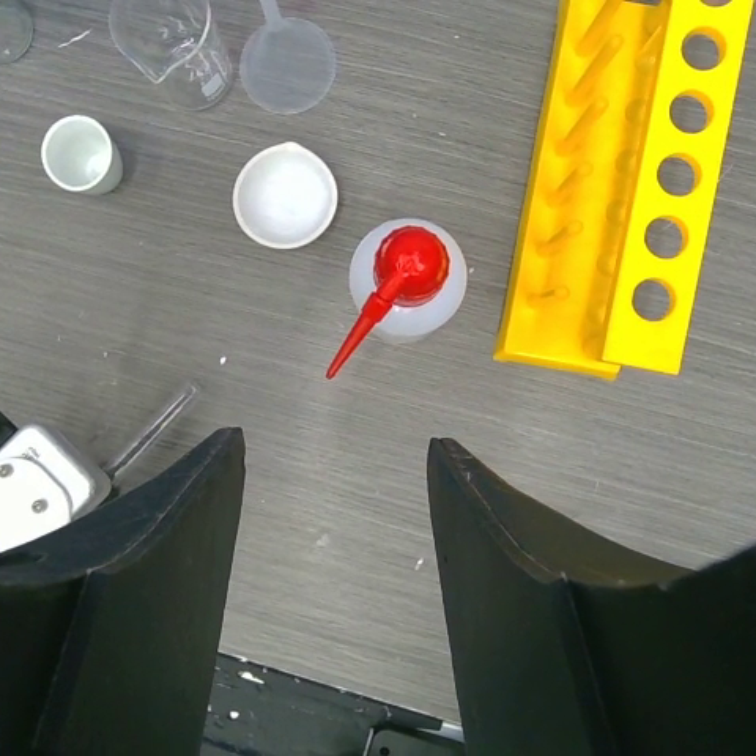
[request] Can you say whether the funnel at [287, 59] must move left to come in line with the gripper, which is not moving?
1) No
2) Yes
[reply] 1)
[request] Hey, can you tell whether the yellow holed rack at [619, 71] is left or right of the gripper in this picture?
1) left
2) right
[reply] 2)
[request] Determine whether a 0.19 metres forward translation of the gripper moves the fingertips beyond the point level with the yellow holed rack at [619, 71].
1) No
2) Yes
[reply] 1)
